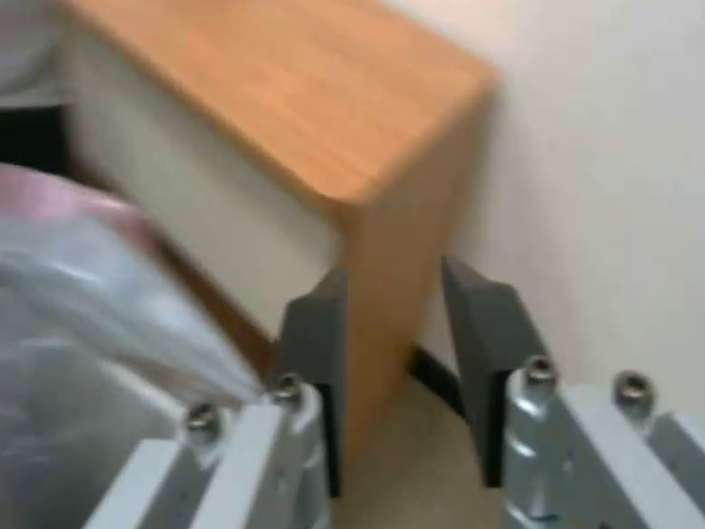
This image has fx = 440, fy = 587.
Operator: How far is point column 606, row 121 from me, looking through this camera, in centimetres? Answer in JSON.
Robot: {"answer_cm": 48.7}
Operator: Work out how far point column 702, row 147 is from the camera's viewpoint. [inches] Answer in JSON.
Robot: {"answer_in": 17.4}
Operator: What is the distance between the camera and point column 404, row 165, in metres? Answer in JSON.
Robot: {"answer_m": 0.353}
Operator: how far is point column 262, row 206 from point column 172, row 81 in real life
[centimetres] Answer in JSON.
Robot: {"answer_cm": 10.4}
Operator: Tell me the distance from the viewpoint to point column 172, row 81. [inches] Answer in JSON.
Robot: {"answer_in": 14.1}
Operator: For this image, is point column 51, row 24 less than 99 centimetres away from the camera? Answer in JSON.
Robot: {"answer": true}
